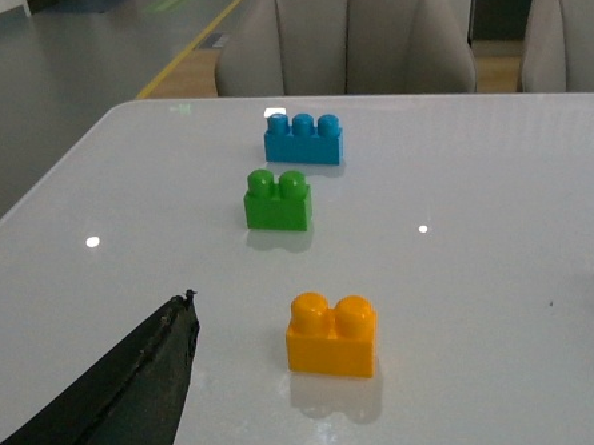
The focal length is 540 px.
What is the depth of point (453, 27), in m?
1.009
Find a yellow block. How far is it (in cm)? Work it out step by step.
Pixel: (330, 333)
Edge pixels: (286, 332), (375, 338)
Size in the image = sqrt((375 - 286)**2 + (338 - 332)**2) = 89 px
Real size ~ 6.4 cm
Distance from the camera = focal length * real size / size in the image = 540 * 6.4 / 89 = 38.8 cm
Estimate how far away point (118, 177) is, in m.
0.665
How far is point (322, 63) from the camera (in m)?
1.075
